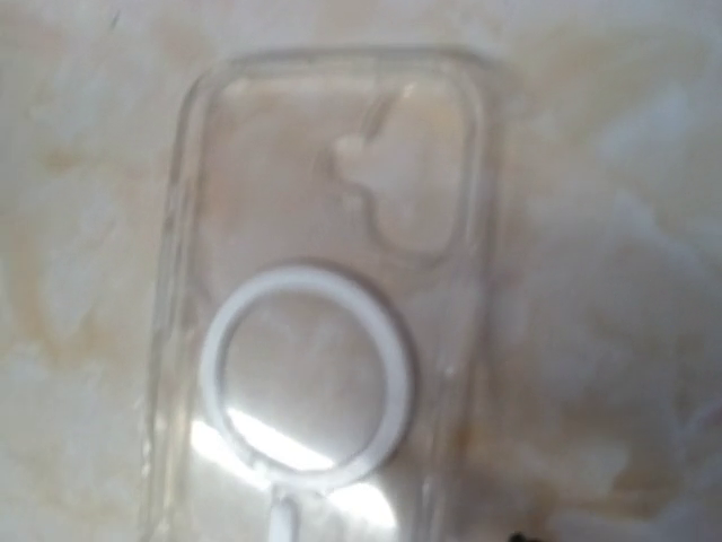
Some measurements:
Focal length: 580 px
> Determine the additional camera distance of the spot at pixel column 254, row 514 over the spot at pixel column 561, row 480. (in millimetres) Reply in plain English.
Seen from the camera, the spot at pixel column 254, row 514 lies further off than the spot at pixel column 561, row 480 by about 24 millimeters.
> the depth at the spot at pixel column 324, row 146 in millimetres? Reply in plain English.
Looking through the camera, the spot at pixel column 324, row 146 is about 138 millimeters away.
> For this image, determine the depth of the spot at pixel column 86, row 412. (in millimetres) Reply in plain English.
The distance between the camera and the spot at pixel column 86, row 412 comes out to 161 millimeters.
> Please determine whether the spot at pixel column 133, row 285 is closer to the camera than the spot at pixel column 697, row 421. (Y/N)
N
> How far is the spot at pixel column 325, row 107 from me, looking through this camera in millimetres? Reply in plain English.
Measured from the camera, the spot at pixel column 325, row 107 is 138 millimeters away.
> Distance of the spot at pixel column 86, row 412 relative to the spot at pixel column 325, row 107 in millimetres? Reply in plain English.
The 3D distance between the spot at pixel column 325, row 107 and the spot at pixel column 86, row 412 comes to 113 millimeters.
